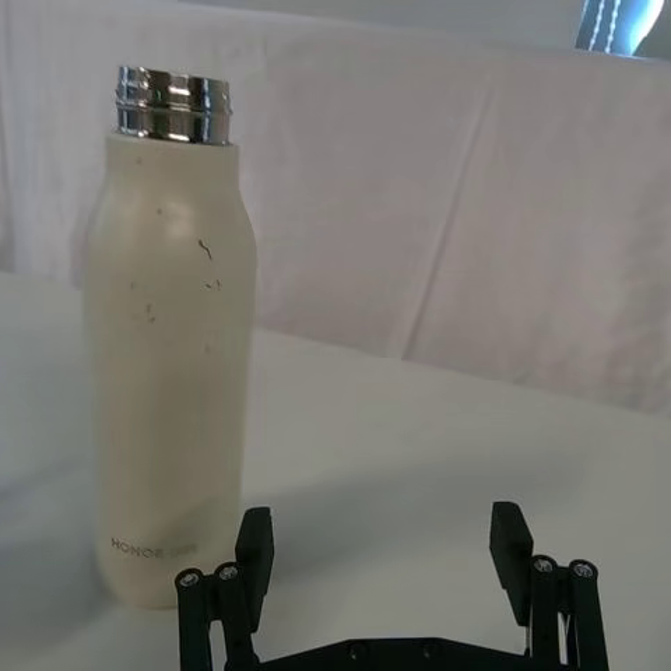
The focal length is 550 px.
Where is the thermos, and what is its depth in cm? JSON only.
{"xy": [172, 364], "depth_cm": 20.7}
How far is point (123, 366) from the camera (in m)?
0.205
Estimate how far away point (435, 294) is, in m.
0.578
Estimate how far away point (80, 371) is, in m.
0.449
